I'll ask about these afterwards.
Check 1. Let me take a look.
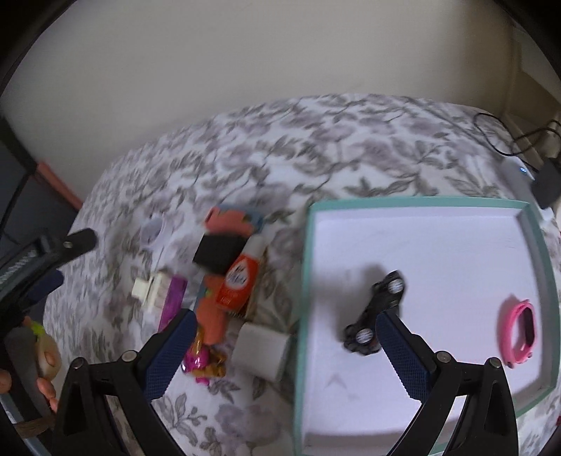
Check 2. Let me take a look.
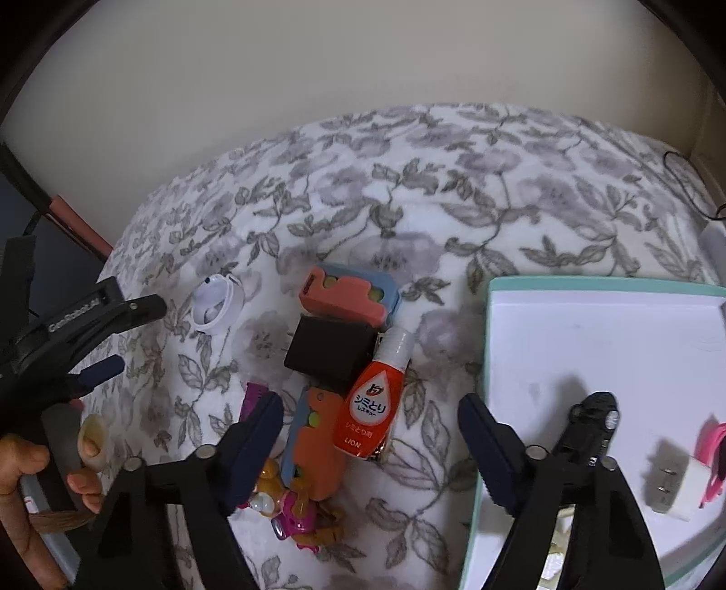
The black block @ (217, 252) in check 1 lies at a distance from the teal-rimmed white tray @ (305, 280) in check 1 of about 9.7 cm.
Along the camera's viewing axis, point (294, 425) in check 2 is 16.9 cm out.
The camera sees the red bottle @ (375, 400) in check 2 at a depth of 14.3 cm.
